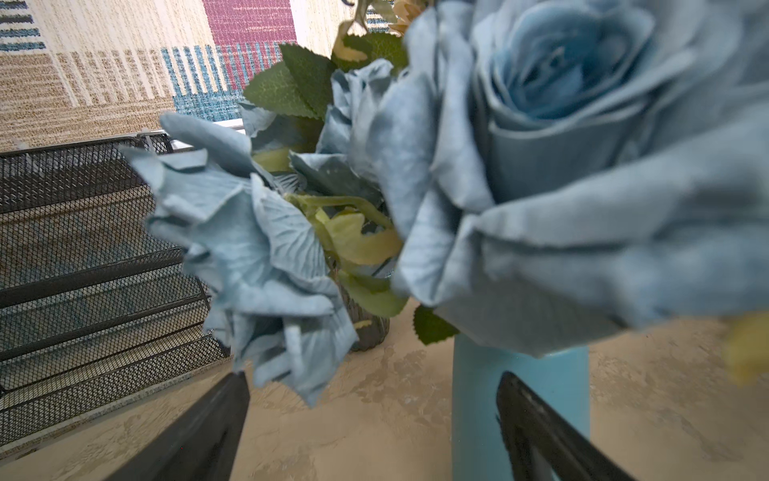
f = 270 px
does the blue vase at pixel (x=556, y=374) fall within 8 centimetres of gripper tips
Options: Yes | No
No
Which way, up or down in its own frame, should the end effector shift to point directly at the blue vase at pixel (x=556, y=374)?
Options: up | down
down
